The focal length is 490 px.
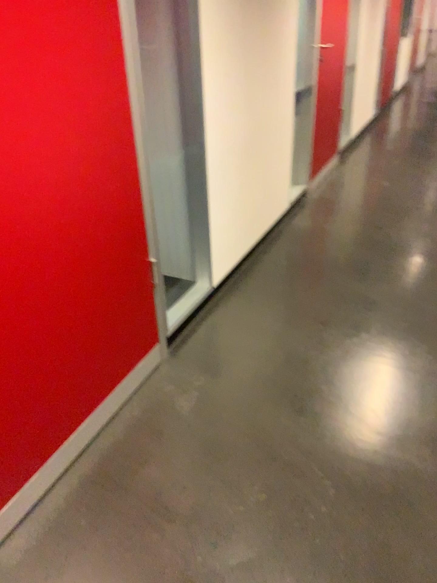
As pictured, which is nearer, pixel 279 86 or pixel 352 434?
pixel 352 434

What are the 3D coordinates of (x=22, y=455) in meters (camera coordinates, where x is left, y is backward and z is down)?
(0.57, -1.43, 0.50)

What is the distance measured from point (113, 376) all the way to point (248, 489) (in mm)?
627

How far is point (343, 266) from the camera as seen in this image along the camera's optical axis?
283 centimetres

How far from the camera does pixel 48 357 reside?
144 centimetres

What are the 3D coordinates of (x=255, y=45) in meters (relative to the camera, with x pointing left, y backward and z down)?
(-0.19, -2.41, -1.19)

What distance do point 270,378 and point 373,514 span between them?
0.68m

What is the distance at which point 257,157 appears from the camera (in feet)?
8.89

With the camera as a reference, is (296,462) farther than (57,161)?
Yes

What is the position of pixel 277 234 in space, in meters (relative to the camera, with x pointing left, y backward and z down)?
(-0.41, -3.28, -0.34)

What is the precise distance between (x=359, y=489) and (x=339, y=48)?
3476 mm

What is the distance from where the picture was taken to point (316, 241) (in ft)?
10.3

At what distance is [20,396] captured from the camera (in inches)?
53.9

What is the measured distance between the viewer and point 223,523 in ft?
4.71

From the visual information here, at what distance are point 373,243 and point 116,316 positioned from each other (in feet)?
6.38

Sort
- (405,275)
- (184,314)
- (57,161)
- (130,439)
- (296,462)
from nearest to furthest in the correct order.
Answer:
(57,161) < (296,462) < (130,439) < (184,314) < (405,275)

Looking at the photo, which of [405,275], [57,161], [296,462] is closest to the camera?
[57,161]

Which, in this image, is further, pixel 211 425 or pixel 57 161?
pixel 211 425

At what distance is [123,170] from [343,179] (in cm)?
312

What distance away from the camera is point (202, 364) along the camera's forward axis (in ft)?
6.89

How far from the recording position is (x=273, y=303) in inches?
99.1

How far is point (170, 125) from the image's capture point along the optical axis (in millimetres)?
2242

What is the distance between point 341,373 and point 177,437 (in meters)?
0.73
